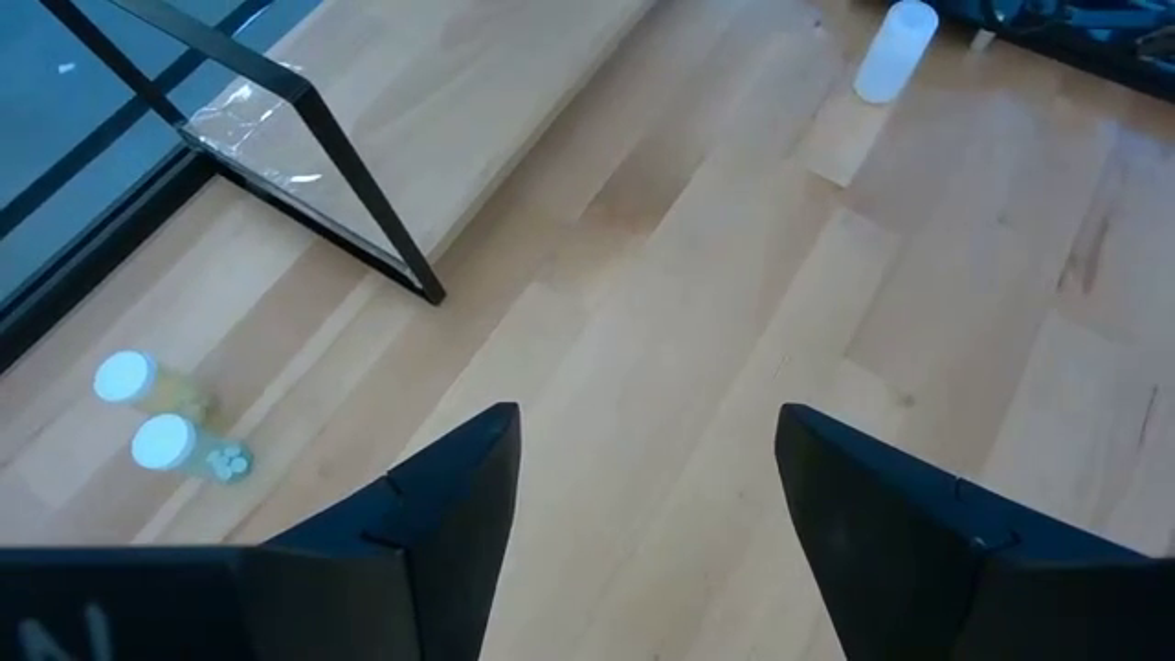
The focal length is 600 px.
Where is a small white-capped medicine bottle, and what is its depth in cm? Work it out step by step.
Pixel: (140, 384)
Opposite edges: (98, 369), (209, 401)
Apparent size = sqrt((209 - 98)**2 + (401 - 369)**2) = 116 px
Real size ~ 6.0 cm
Distance = focal length * real size / apparent size = 600 * 6.0 / 116 = 31.0 cm
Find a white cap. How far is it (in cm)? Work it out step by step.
Pixel: (166, 437)
Opposite edges: (151, 468), (177, 416)
Apparent size = sqrt((177 - 151)**2 + (468 - 416)**2) = 58 px
Real size ~ 2.6 cm
Distance = focal length * real size / apparent size = 600 * 2.6 / 58 = 26.9 cm
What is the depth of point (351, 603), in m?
0.051
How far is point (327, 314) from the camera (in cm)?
37.5
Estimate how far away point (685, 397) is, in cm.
34.8
